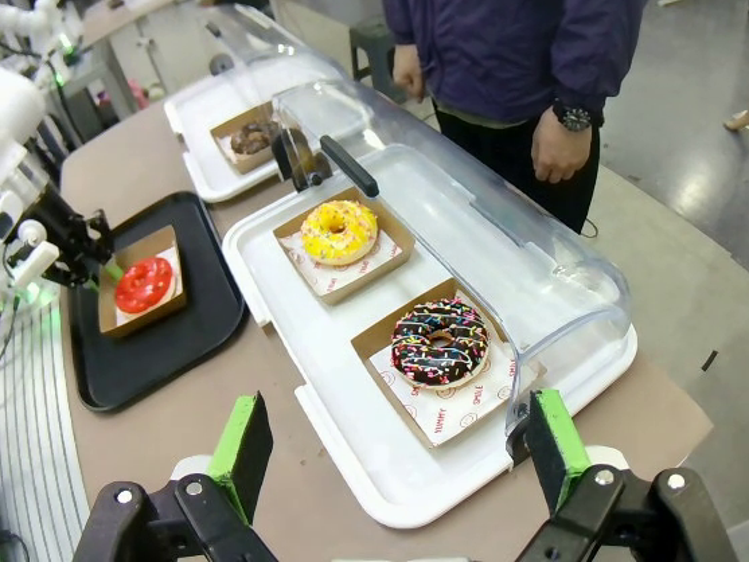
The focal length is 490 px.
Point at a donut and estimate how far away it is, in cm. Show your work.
Pixel: (433, 366)
Edge pixels: (391, 344), (487, 344)
Apparent size = 487 - 391 = 96 px
Real size ≈ 9.1 cm
Depth = focal length × real size / apparent size = 490 × 9.1 / 96 = 46.4 cm
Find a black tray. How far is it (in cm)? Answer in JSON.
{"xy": [120, 370], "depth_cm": 51.3}
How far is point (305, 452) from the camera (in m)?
0.430
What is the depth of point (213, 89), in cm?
98.5
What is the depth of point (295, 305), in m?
0.546
